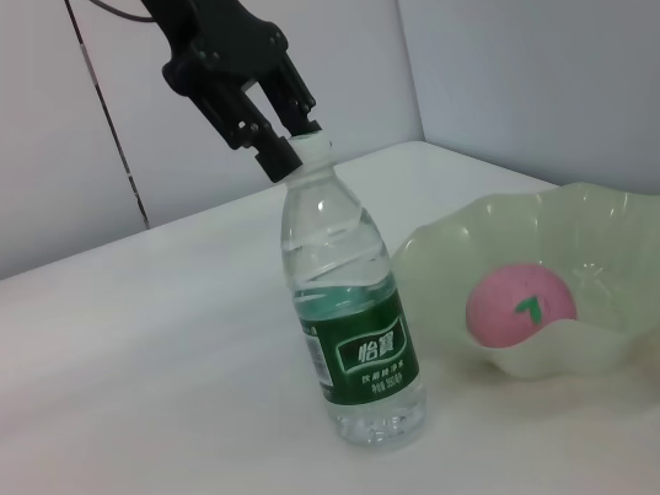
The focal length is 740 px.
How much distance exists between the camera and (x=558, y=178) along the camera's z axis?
2.467ft

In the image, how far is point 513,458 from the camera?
1.311 ft

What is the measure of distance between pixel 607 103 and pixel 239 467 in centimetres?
44.4

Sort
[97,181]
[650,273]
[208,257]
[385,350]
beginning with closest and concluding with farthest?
1. [385,350]
2. [650,273]
3. [208,257]
4. [97,181]

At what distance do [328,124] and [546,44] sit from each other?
1.051ft

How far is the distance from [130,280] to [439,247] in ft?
1.126

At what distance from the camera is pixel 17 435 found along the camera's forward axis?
535 mm

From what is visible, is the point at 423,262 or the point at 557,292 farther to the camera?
the point at 423,262

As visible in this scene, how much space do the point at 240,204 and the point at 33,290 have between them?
0.807ft

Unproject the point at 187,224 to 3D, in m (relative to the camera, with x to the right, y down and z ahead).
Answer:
(-0.165, -0.027, 0.869)

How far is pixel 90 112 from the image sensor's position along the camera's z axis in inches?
33.05

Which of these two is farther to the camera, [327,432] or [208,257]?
[208,257]

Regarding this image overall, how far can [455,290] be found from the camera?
54.4cm

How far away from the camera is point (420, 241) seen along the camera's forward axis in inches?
21.57

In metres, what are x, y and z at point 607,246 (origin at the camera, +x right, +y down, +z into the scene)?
(0.204, -0.001, 0.544)

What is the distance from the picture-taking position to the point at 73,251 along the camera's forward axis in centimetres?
88.1

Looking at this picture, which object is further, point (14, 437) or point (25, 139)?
point (25, 139)

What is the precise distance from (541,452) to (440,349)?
124 mm

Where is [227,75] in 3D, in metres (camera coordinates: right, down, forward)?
(-0.050, -0.085, 0.372)

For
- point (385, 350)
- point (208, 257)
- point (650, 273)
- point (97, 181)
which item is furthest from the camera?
point (97, 181)

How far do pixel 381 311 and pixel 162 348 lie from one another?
26.9 cm

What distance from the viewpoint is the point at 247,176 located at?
3.051 feet

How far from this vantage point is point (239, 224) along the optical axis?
83.3 cm
